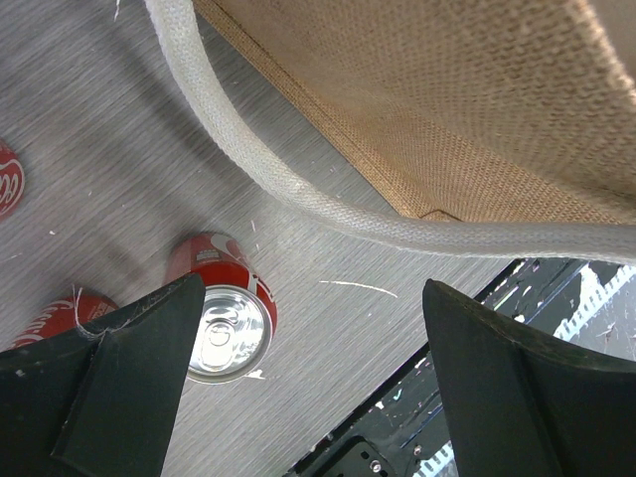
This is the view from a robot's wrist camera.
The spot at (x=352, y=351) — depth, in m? 0.357 m
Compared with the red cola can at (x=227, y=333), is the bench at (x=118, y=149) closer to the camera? No
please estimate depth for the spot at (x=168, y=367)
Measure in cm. 11.6 cm
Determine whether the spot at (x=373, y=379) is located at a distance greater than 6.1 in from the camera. Yes
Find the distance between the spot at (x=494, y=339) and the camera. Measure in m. 0.091 m
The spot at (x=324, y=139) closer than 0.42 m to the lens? Yes
